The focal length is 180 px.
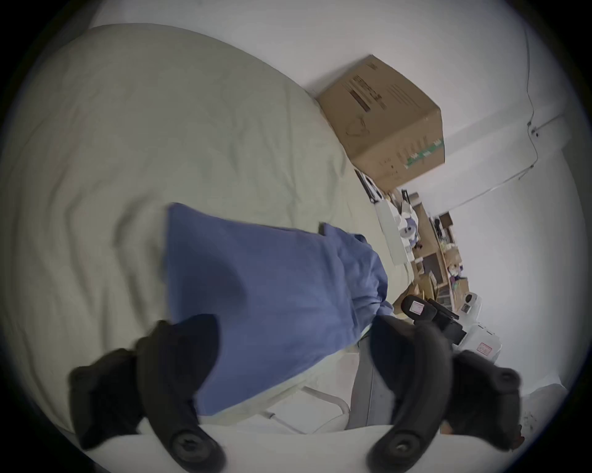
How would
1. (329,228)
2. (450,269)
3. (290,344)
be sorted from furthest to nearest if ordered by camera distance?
(450,269) → (329,228) → (290,344)

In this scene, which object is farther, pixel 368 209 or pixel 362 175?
pixel 362 175

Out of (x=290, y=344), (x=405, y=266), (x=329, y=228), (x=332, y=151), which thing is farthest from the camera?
(x=405, y=266)

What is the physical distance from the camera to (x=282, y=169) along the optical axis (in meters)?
0.303

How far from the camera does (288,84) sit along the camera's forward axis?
60.2cm

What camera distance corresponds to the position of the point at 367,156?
71.5 centimetres

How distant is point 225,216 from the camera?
0.629ft

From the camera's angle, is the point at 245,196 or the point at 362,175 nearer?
the point at 245,196

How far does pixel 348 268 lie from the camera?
12.18 inches

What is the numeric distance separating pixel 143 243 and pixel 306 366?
221 millimetres

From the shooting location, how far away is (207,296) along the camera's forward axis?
0.445ft

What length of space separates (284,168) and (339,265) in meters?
0.201

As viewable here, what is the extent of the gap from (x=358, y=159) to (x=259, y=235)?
2.346ft

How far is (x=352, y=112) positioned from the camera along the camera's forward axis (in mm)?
727

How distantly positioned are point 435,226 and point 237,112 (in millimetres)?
2535

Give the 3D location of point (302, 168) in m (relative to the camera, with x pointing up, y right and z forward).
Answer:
(0.146, 0.013, 0.356)

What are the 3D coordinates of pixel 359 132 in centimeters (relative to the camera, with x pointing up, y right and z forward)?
(50.2, 30.1, 70.7)

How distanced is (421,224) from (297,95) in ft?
4.915

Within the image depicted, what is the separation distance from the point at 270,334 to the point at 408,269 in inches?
36.32

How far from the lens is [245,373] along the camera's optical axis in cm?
12.9

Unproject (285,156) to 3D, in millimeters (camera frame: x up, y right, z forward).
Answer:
(163, -21, 327)

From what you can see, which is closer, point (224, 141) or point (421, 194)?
point (224, 141)

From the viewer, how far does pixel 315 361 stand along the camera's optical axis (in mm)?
186
